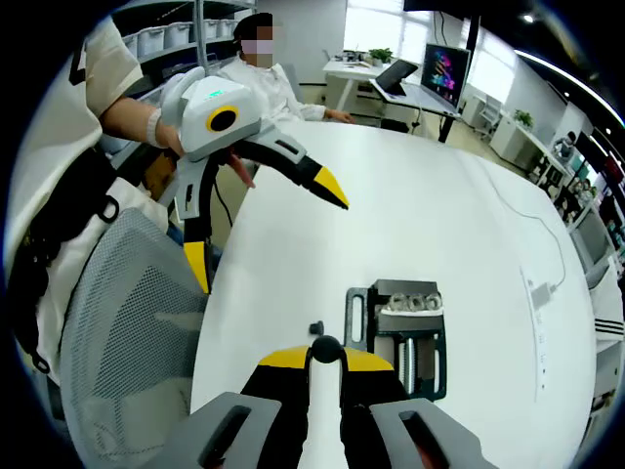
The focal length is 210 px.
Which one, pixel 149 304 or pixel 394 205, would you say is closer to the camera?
pixel 149 304

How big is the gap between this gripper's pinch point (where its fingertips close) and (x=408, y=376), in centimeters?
12.2

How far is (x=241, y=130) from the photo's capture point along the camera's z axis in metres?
0.156

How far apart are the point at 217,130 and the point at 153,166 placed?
149.5 cm

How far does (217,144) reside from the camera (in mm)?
152

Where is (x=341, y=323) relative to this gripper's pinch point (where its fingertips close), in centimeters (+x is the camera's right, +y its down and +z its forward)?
(1.9, 3.1, 11.5)

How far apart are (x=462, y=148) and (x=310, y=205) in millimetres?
3047

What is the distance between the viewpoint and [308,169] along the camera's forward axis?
0.194 m

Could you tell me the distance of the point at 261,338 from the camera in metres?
0.225

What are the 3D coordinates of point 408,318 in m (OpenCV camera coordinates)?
(0.093, 0.075, 0.201)

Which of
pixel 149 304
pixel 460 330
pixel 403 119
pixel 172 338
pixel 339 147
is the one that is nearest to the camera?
pixel 149 304

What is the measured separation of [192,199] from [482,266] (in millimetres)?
437

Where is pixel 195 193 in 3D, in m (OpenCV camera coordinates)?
(-0.115, -0.049, 0.159)

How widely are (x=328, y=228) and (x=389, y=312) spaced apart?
163 mm

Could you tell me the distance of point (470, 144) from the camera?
2.365 meters

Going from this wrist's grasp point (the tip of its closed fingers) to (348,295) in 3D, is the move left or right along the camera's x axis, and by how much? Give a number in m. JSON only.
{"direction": "right", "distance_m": 0.028}

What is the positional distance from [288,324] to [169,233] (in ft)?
0.833

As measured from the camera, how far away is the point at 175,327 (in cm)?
21.7

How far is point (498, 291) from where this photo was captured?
26.6 cm

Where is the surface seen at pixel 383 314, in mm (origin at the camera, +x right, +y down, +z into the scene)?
(64, 69, 204)

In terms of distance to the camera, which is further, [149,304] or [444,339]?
[444,339]

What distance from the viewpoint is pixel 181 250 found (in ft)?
0.734

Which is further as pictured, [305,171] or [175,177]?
[175,177]

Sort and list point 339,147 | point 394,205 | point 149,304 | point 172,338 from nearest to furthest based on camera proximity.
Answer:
point 149,304 → point 172,338 → point 394,205 → point 339,147

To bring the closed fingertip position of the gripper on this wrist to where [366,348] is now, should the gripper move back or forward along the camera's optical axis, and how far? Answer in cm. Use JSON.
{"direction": "forward", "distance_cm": 9.3}

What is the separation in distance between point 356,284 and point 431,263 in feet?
0.421

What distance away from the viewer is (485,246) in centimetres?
31.8
